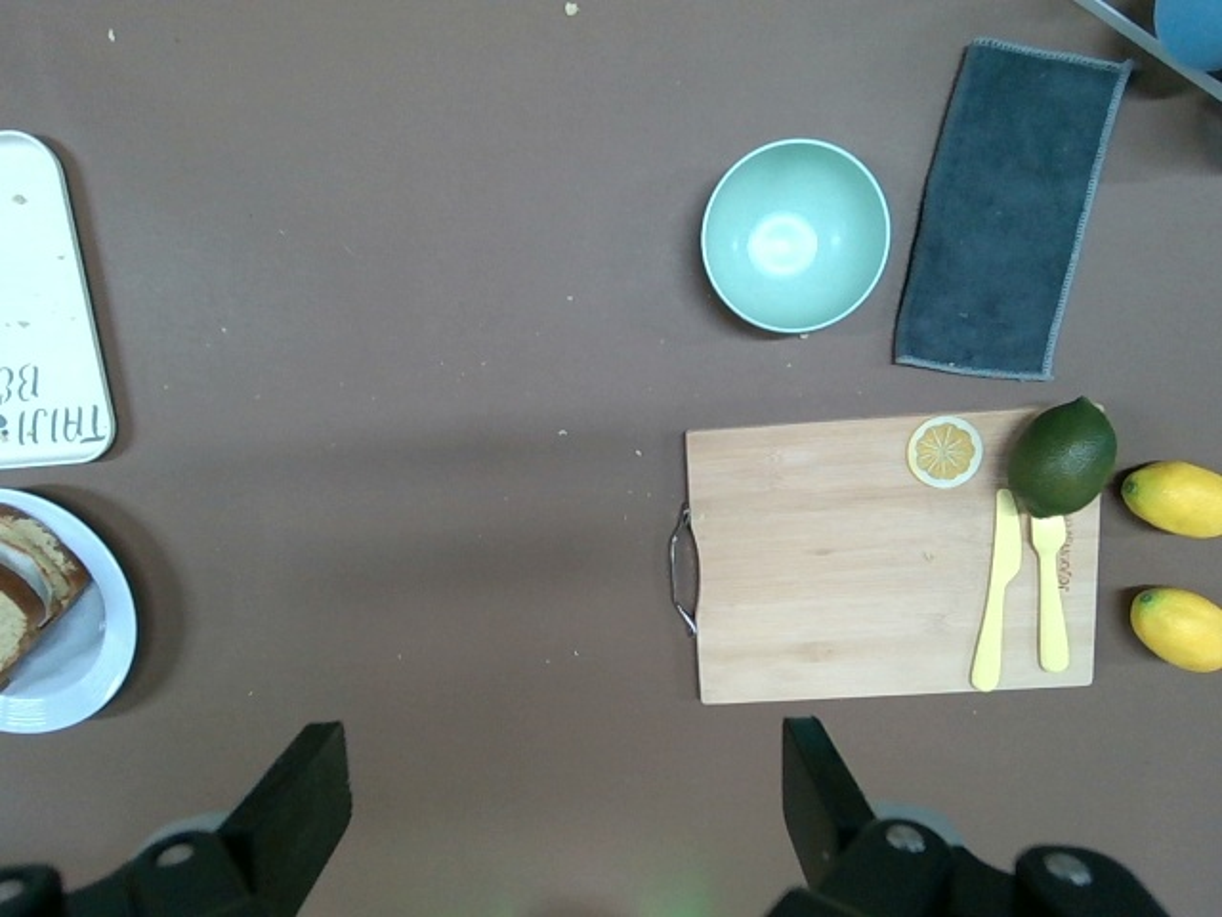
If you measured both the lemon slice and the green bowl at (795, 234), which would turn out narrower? the lemon slice
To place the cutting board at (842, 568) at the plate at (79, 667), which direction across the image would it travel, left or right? left
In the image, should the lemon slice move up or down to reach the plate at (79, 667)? down
